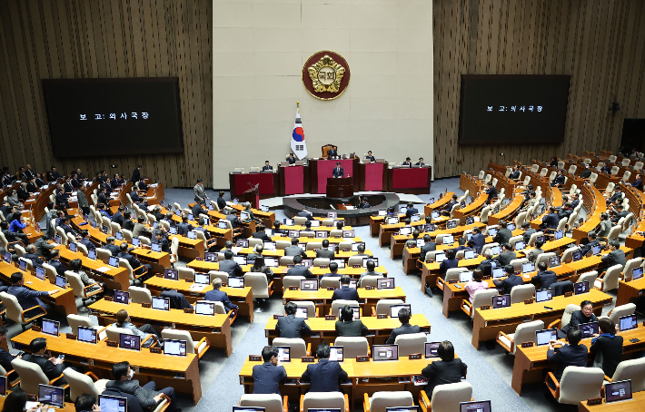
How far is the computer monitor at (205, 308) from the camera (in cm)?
745.3
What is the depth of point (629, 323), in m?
6.590
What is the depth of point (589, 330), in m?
6.420
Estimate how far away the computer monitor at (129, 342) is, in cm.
635.2
